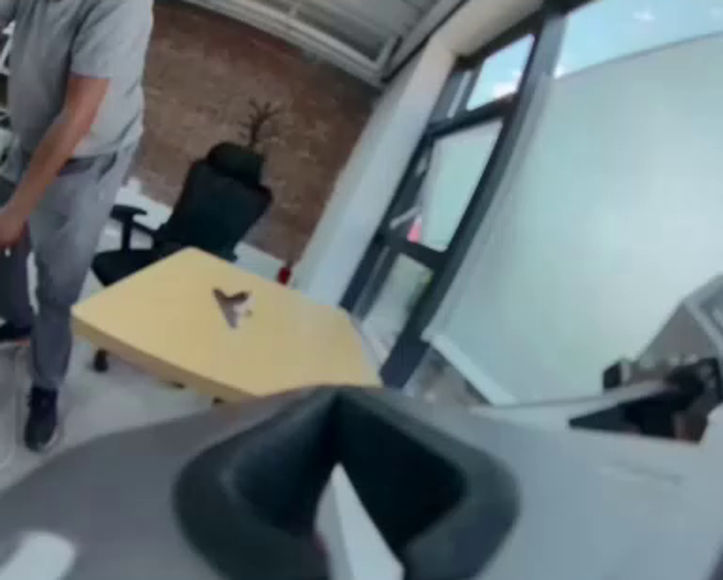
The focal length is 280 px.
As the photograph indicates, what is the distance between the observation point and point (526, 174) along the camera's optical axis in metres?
1.040

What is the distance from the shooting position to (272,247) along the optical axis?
297.4 cm

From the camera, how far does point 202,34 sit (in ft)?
6.536

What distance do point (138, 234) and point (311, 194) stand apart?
76.48 inches

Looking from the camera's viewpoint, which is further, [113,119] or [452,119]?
[452,119]

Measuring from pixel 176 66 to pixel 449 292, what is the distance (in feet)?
11.114

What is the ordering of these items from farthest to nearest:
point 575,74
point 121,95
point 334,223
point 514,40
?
point 334,223 → point 514,40 → point 575,74 → point 121,95

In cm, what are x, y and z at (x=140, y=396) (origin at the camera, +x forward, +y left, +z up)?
(101.3, 93.8, -49.8)

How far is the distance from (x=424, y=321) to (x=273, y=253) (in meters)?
2.253

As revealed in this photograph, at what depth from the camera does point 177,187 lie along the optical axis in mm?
2487

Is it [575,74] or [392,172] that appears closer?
[575,74]

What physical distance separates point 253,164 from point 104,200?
0.812m

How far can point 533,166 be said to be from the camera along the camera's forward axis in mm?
1010

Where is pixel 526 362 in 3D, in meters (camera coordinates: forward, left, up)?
(0.842, -0.515, -0.237)

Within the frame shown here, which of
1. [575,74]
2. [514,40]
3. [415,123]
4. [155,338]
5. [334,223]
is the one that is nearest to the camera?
[155,338]

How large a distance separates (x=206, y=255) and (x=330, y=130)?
2419 millimetres

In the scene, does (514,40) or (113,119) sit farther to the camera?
(514,40)

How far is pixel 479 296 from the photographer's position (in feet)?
3.630

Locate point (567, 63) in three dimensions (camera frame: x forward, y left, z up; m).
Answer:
(0.922, -1.002, 1.004)

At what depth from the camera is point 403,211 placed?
1966mm

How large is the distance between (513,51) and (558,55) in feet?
1.899

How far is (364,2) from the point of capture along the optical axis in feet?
5.847

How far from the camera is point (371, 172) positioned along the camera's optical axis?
1.870 m
